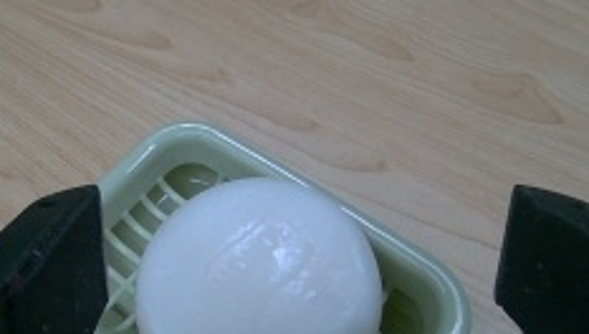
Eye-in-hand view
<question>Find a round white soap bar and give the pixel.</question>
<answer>column 261, row 297</answer>
